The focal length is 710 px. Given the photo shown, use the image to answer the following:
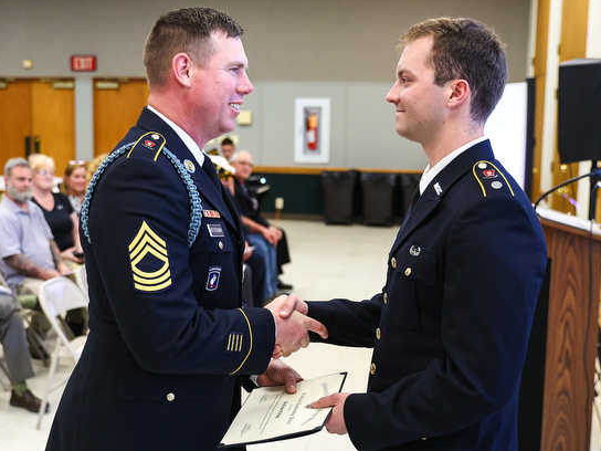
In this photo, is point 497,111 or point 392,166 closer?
point 497,111

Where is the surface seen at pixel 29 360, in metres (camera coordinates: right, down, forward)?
(-1.67, 0.84, 4.32)

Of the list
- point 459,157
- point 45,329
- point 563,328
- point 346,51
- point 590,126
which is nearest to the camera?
point 459,157

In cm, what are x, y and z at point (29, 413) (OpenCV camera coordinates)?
(-162, 112, 418)

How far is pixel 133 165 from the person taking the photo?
55.6 inches

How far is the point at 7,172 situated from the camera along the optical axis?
16.6 feet

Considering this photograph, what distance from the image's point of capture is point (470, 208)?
1371mm

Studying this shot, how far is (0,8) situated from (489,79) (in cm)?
1371

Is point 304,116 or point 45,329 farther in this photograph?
point 304,116

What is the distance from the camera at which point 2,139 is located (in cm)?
1350

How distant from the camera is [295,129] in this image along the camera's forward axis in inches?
504

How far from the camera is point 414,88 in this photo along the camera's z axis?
150 cm

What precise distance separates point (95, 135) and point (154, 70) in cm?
1221

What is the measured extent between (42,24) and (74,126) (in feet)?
6.47

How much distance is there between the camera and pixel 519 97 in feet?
19.8

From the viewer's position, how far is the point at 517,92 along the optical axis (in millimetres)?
6054

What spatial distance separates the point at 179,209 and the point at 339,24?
11.7 m

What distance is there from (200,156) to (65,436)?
2.37 ft

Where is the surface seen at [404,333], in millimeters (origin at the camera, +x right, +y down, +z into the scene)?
(218, 225, 1503)

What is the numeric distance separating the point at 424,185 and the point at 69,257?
4.57m

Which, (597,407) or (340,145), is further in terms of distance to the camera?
(340,145)

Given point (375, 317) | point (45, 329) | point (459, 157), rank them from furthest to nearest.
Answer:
point (45, 329) → point (375, 317) → point (459, 157)

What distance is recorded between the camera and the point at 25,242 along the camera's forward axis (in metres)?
5.05
